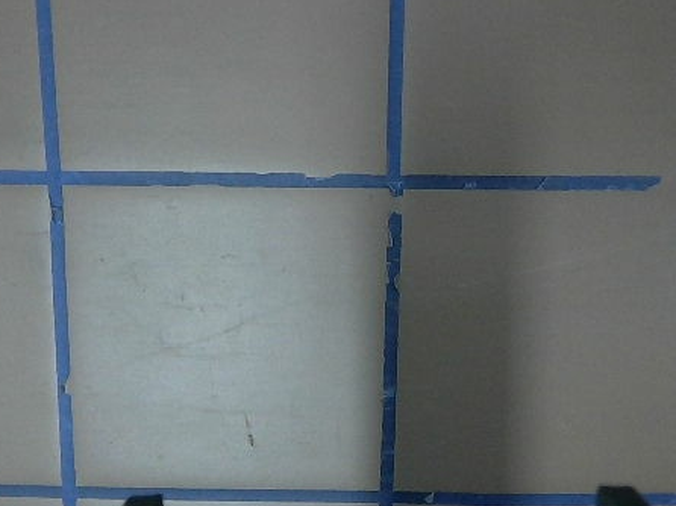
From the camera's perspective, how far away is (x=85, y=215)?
49.6 cm

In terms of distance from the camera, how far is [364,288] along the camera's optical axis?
0.508 meters

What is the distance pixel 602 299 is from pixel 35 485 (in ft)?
1.461

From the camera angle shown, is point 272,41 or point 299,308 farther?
point 299,308

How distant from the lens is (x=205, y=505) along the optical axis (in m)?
0.534

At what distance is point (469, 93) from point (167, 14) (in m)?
0.212

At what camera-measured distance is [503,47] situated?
1.580ft

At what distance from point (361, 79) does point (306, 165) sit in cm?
7.0

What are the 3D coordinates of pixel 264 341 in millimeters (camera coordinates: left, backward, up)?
(54, -513, -65)

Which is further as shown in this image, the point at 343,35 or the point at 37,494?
the point at 37,494

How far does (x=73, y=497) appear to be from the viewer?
1.744 ft

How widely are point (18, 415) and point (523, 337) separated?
37.9 centimetres

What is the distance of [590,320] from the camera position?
0.515 meters

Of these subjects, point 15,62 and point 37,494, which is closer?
point 15,62

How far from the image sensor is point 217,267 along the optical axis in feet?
1.652

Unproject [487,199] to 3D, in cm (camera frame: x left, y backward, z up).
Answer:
(-10.5, -49.9, 3.8)

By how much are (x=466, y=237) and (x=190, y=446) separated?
0.257 meters

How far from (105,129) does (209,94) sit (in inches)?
3.04

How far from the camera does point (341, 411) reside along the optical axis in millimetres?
523

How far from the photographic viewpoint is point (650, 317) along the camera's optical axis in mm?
515

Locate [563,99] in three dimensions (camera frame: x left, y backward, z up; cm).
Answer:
(-15.5, -48.8, 10.6)
